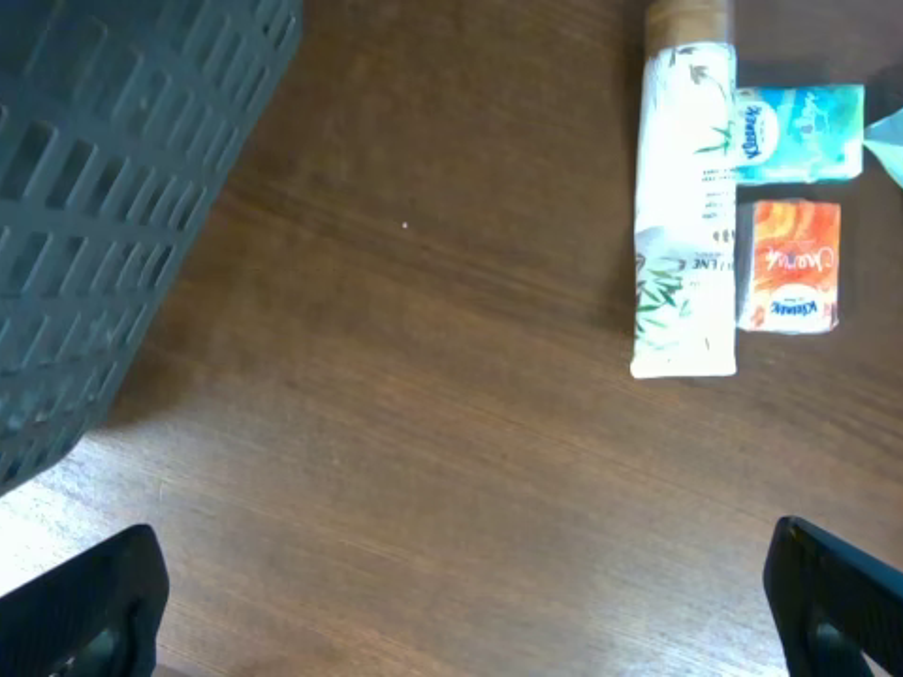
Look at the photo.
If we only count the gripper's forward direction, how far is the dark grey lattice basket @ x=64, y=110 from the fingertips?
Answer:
around 14.0 cm
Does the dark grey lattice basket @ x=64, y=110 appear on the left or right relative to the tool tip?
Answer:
left
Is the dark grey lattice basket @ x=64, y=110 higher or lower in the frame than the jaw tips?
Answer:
higher
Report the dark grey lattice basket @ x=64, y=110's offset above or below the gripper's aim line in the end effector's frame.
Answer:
up 5.3 cm
